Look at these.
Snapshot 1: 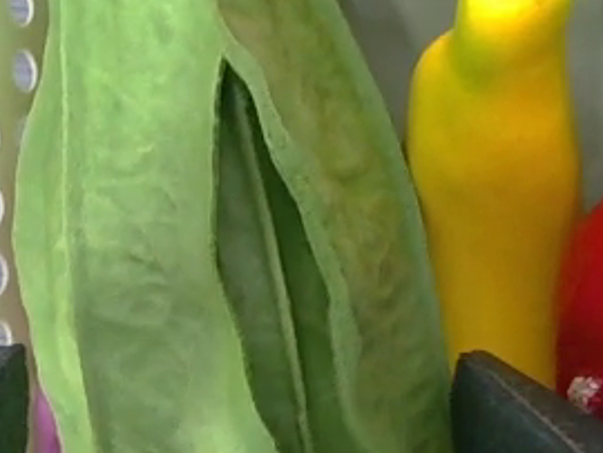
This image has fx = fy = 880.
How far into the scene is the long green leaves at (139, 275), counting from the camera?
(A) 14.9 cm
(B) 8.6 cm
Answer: A
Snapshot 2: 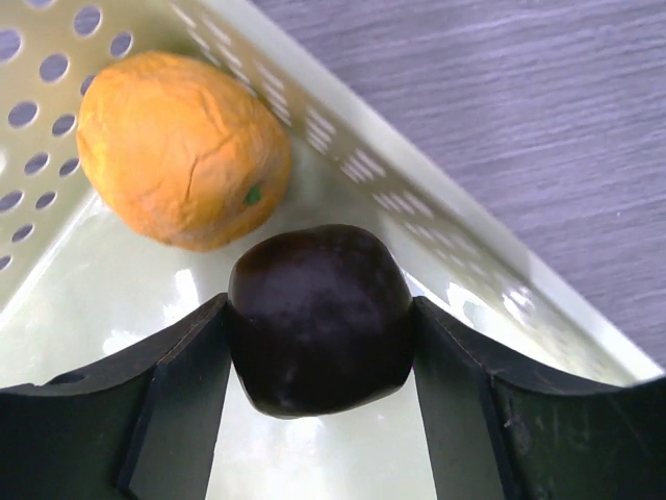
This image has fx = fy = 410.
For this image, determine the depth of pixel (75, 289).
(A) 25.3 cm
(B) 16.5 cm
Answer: B
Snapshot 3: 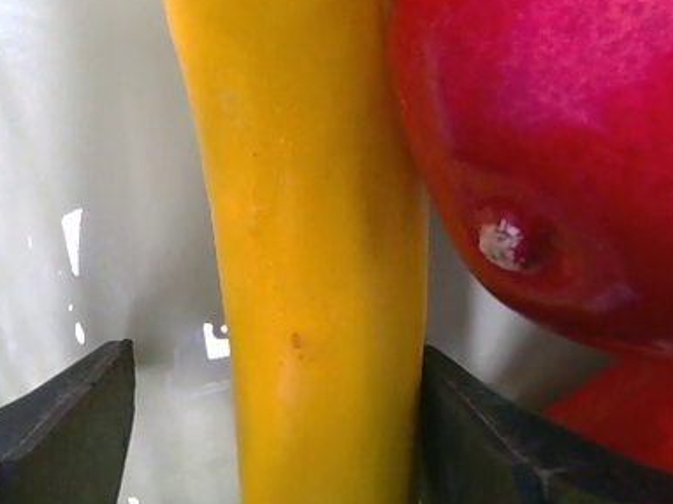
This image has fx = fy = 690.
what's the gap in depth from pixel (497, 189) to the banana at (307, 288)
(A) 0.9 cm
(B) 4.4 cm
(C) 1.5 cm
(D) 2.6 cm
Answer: D
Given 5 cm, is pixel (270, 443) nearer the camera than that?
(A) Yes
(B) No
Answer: B
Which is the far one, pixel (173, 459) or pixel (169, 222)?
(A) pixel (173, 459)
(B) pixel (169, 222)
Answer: A
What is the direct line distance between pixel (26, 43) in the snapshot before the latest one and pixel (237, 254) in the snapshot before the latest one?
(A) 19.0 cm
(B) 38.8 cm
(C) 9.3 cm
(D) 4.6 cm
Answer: C
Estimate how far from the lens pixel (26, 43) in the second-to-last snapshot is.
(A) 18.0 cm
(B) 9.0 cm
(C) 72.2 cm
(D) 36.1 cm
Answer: B
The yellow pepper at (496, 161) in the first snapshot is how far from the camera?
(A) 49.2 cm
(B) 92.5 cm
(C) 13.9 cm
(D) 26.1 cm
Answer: C
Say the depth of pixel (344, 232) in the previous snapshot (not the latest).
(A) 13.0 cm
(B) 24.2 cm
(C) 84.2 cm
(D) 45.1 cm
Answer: A
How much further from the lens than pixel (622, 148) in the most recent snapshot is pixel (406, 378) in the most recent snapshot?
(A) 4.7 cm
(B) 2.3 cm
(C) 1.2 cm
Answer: A
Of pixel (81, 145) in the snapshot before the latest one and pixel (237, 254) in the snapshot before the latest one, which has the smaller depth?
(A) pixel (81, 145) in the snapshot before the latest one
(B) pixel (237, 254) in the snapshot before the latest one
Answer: A
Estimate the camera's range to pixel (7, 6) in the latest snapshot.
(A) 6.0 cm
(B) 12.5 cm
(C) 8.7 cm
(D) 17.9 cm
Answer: B
